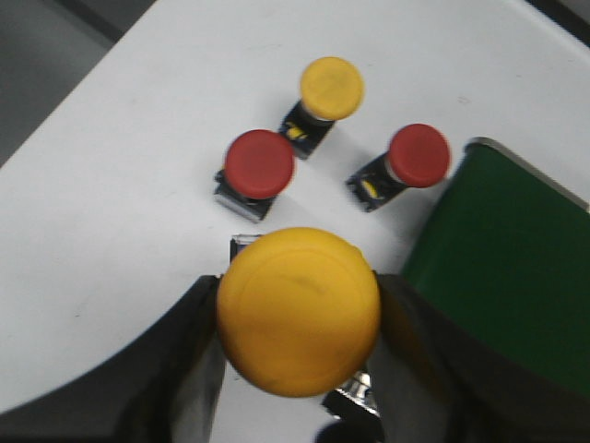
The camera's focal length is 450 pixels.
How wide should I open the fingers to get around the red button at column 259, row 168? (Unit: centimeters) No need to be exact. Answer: 4 centimeters
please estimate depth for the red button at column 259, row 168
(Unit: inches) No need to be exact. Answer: 9 inches
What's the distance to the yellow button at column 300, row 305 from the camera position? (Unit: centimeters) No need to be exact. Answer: 10 centimeters
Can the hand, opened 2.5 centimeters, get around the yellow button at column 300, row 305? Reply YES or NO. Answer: NO
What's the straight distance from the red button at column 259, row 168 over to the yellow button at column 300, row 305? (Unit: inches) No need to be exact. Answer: 6 inches
